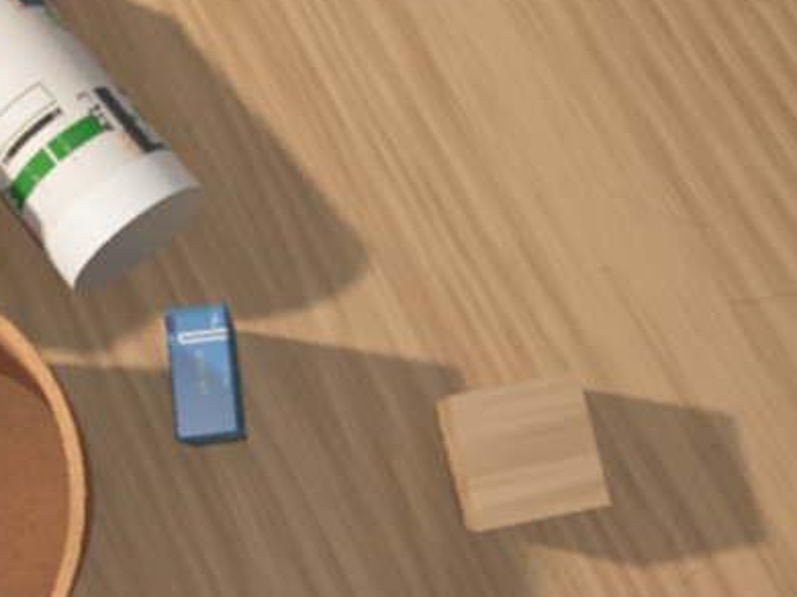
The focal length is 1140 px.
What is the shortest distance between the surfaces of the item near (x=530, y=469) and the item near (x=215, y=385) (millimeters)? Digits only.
62
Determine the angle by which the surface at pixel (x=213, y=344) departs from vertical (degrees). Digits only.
90
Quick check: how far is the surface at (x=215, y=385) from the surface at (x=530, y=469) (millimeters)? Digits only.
95
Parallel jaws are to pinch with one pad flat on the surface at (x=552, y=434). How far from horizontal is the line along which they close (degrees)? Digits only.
90
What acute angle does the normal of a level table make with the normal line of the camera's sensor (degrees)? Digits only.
11
